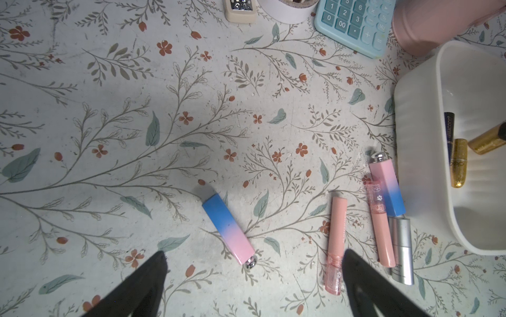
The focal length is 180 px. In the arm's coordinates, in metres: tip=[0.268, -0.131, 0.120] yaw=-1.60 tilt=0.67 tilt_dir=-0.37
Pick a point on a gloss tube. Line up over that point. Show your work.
Gloss tube: at (239, 247)
Where the gripper would land: (230, 227)
Offset right in the image ≈ 0.010 m
Offset up in the image ≈ -0.018 m
Image right, in the arm's axes = (cos(yaw), sin(yaw)) = (cos(-1.60), sin(-1.60)) = (-0.029, -1.000)
Image up, in the arm's axes = (-sin(yaw), cos(yaw)) = (1.000, -0.029)
Move = offset right × image right + offset up × image up = 0.010 × (-0.029, -1.000) + (-0.018) × (1.000, -0.029) = (-0.018, -0.009) m
Target = tip + move = (0.268, -0.131) + (-0.018, -0.009) = (0.250, -0.140) m
Distance to move = √((-0.018)² + (-0.009)²) = 0.02012 m
Already lined up (within 0.02 m)? 0.02012 ≥ 0.02, so no
